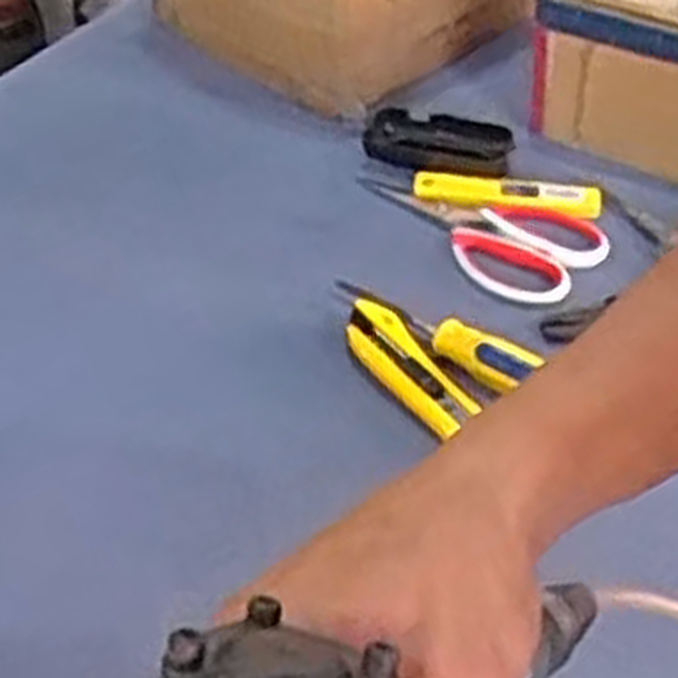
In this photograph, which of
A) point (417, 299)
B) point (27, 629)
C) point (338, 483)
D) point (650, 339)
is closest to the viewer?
point (650, 339)

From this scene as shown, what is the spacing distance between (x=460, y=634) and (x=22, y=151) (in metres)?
0.795

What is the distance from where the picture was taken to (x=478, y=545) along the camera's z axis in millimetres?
335

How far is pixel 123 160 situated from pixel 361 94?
19.3cm

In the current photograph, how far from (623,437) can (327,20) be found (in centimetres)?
68.3

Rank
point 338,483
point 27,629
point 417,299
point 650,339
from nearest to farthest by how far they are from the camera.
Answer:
1. point 650,339
2. point 27,629
3. point 338,483
4. point 417,299

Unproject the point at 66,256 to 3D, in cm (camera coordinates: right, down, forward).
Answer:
(-19.2, -5.9, 93.6)

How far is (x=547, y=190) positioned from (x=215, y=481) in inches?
13.36

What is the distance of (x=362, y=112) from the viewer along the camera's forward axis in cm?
103.8

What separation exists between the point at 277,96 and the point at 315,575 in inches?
30.71

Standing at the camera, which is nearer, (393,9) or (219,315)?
(219,315)

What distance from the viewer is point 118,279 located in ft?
2.976

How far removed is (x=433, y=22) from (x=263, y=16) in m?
0.137

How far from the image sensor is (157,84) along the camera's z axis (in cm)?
109.3

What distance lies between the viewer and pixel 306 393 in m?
0.814

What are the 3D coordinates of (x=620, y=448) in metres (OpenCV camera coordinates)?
(0.081, 0.031, 0.376)

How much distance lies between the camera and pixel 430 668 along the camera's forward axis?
31.8cm

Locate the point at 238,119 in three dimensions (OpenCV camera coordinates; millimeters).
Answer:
(-81, -176, 1050)

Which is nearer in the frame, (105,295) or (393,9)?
(105,295)

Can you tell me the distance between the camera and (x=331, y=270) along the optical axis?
88.4cm

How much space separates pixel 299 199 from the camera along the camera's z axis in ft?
3.146

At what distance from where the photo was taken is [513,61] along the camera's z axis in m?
1.098

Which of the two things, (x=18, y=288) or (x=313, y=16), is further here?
(x=313, y=16)
